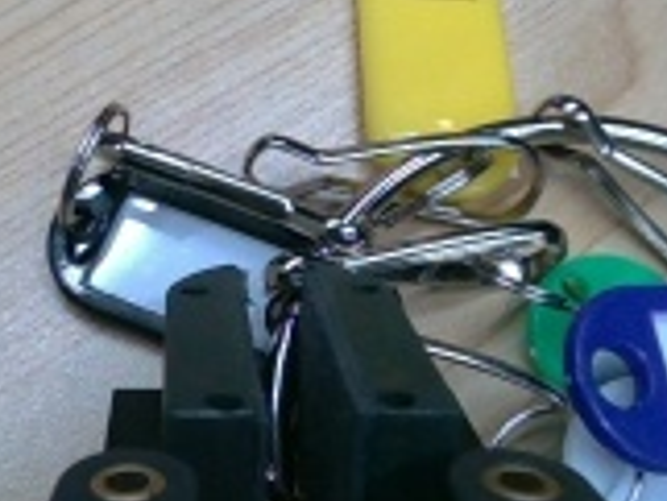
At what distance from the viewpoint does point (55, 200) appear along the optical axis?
4.70 inches

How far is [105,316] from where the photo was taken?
11.4cm

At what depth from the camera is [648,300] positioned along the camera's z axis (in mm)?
112

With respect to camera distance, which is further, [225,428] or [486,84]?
[486,84]

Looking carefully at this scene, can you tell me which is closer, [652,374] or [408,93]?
[652,374]

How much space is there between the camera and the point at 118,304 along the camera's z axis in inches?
4.43

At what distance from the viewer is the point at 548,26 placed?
5.75 inches

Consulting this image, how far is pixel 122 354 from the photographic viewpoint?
0.112 metres

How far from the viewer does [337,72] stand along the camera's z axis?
136 millimetres

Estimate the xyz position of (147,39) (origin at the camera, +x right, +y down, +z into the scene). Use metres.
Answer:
(-0.028, -0.032, 0.133)

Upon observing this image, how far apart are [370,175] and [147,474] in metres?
0.066

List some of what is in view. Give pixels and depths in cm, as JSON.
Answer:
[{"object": "yellow tag", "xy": [432, 31], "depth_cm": 13.7}, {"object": "green tag", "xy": [573, 304], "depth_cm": 11.9}, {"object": "black-framed tag", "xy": [142, 250], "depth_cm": 11.6}]

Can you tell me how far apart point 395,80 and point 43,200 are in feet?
0.172

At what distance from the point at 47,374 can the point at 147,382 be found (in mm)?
13

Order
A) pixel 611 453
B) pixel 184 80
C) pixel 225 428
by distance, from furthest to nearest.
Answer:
pixel 184 80 → pixel 611 453 → pixel 225 428

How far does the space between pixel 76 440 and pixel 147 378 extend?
0.038 feet

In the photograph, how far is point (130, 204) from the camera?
0.388ft

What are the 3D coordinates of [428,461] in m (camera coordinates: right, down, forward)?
(0.008, 0.018, 0.077)
